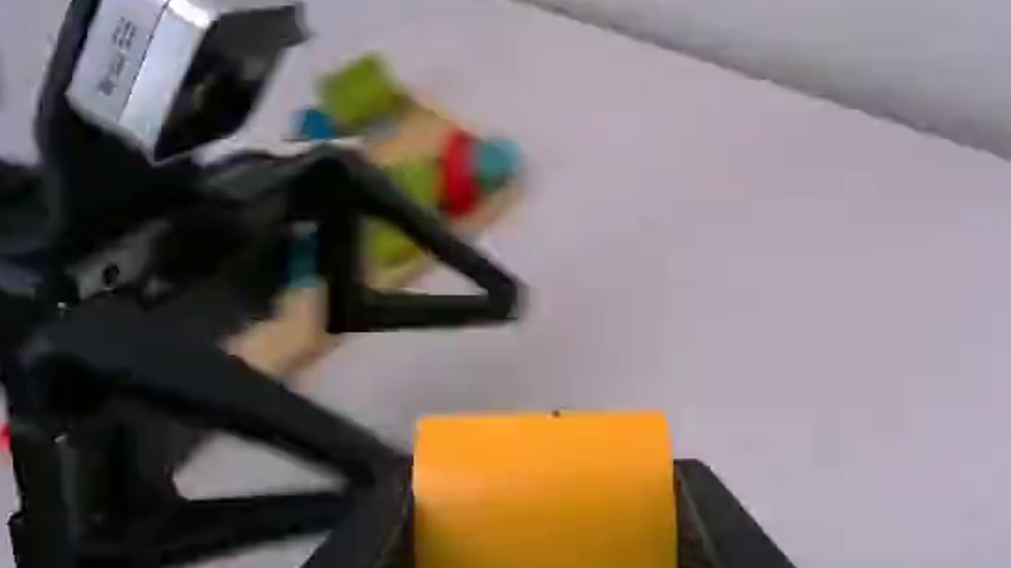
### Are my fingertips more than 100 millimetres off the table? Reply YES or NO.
YES

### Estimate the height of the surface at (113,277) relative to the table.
227 millimetres

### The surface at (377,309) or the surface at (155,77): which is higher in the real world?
the surface at (155,77)

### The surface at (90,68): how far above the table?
269 millimetres

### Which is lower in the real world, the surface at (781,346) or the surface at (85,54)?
the surface at (781,346)

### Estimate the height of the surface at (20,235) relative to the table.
239 millimetres

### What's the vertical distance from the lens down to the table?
317 millimetres

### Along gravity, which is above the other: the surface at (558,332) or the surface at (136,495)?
the surface at (136,495)

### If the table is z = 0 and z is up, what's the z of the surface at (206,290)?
205 millimetres

